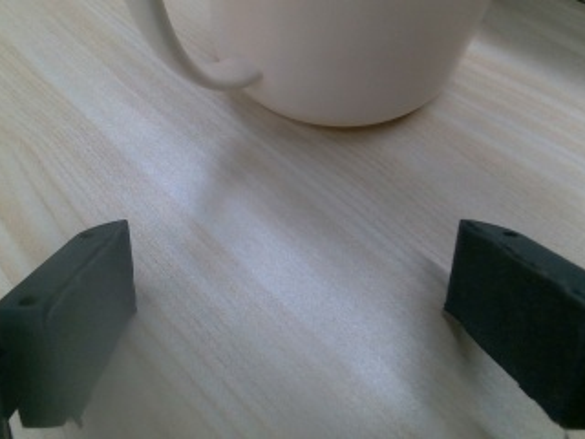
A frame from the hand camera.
Operator: Which one is less deep in the scene, the cream mug at (342,55) or point (178,83)?
Robot: cream mug at (342,55)
Operator: Which one is less deep in the scene, point (342,182) or point (298,386)?
Robot: point (298,386)
Operator: Which one is less deep in the scene, point (278,227) or point (156,68)?
Robot: point (278,227)
Operator: Distance of point (574,150) from the lens (cm)? Round it.
Robot: 13
